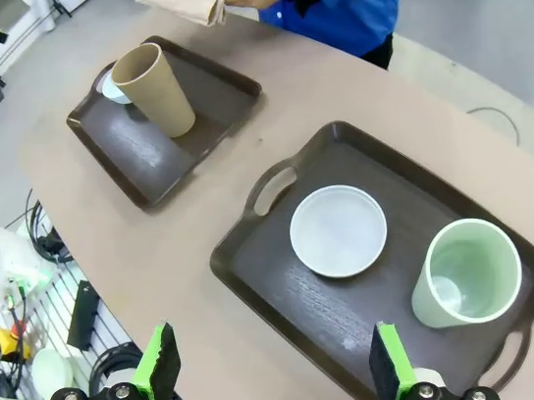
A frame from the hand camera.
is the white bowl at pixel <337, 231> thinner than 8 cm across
no

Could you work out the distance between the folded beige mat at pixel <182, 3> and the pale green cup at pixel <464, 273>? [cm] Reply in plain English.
Straight line: 59.6 cm.

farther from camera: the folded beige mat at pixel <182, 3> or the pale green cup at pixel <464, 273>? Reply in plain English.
Looks like the folded beige mat.

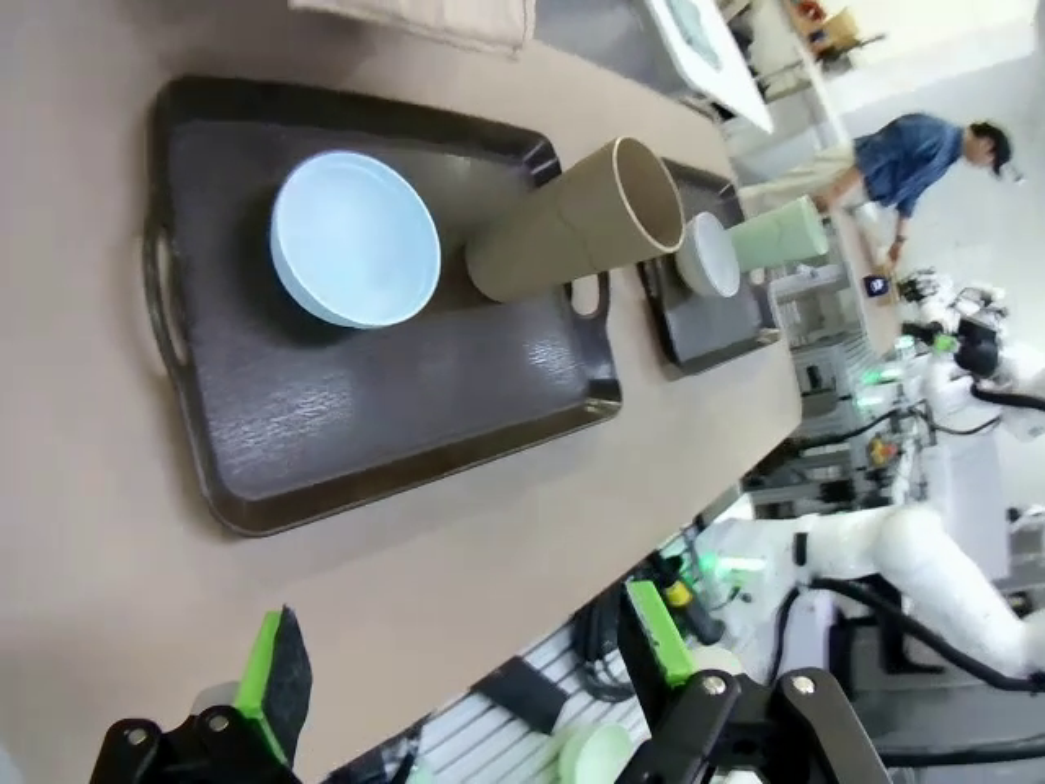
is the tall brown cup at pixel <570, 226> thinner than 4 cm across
no

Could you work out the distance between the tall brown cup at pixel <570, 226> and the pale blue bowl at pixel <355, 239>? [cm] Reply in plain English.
Straight line: 14.3 cm.

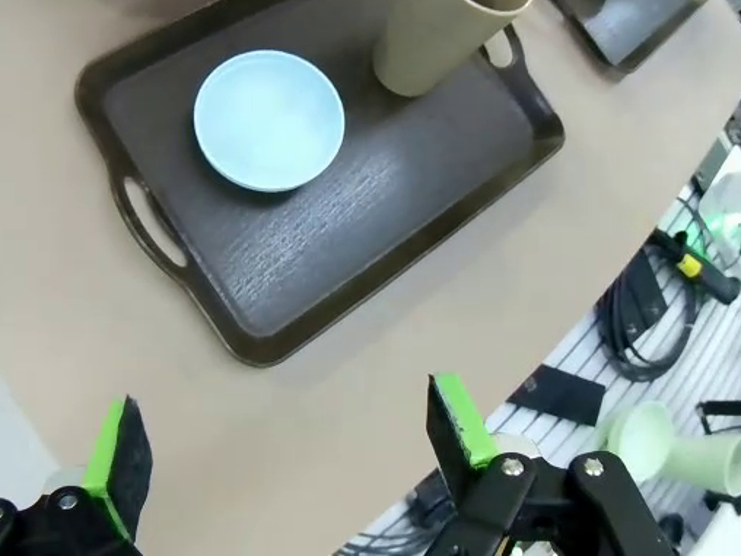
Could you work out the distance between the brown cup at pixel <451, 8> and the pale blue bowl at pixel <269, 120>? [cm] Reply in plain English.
Straight line: 16.7 cm.

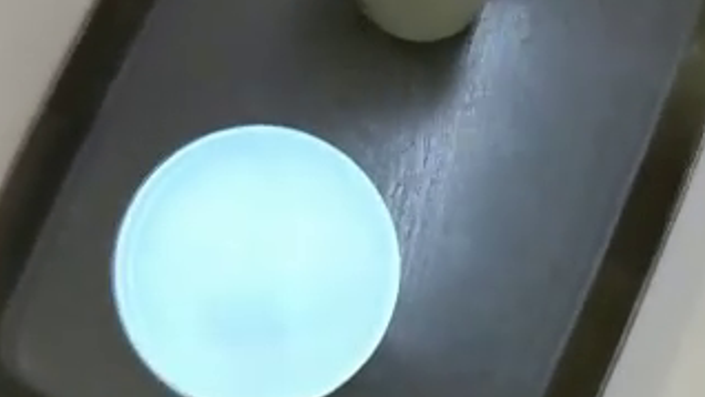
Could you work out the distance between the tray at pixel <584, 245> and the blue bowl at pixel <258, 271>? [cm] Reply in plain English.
Straight line: 15.2 cm.

